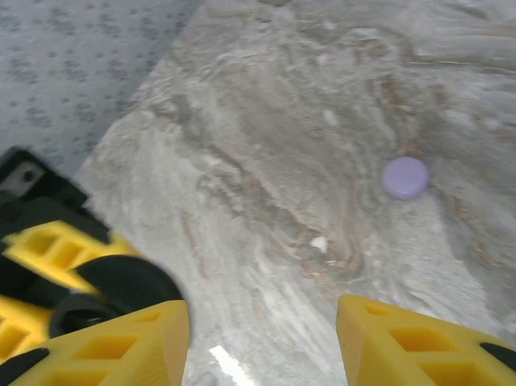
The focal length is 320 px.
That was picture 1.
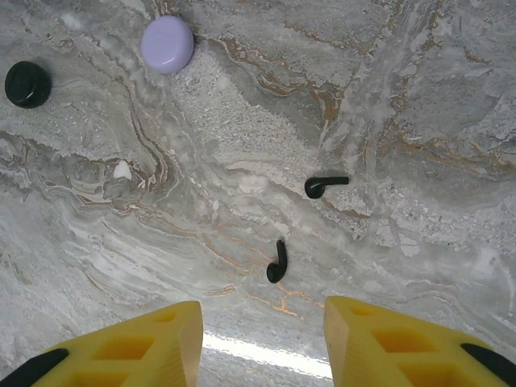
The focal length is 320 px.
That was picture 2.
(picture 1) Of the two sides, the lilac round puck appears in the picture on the right.
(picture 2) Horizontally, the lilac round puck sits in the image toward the left.
